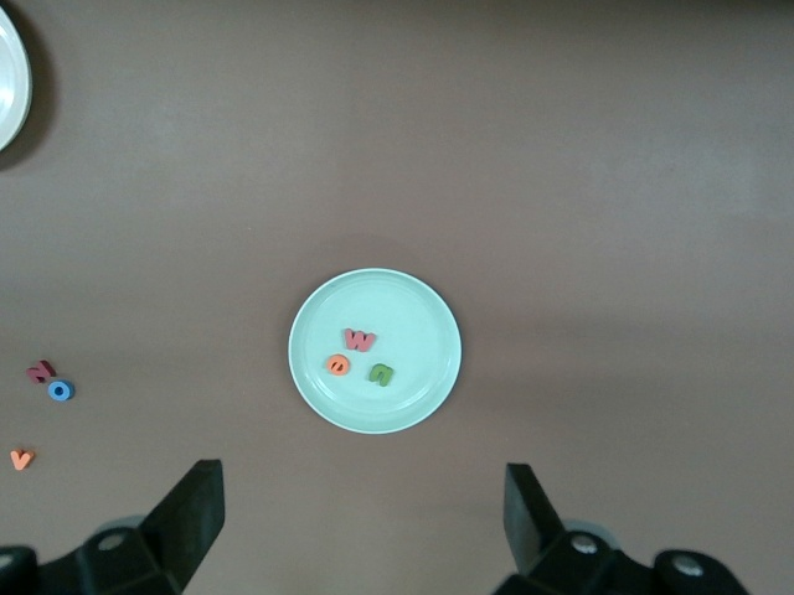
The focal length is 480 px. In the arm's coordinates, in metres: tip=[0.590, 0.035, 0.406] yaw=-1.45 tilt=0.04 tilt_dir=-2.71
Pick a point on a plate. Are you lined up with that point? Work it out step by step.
Plate: pixel (398, 374)
Where the gripper would land: (383, 298)
Gap right in the picture ≈ 0.017 m
Gap up in the picture ≈ -0.096 m
Picture right, in the arm's axes = (cos(yaw), sin(yaw)) = (cos(-1.45), sin(-1.45)) = (0.121, -0.993)
Picture up, in the arm's axes = (-sin(yaw), cos(yaw)) = (0.993, 0.121)
Move = gap right × picture right + gap up × picture up = 0.017 × (0.121, -0.993) + (-0.096) × (0.993, 0.121) = (-0.093, -0.028) m
New position = tip + move = (0.590, 0.035) + (-0.093, -0.028) = (0.497, 0.007) m
Distance to move = √((-0.093)² + (-0.028)²) = 0.097 m
Lined up (within 0.02 m)? 0.097 ≥ 0.02, so no
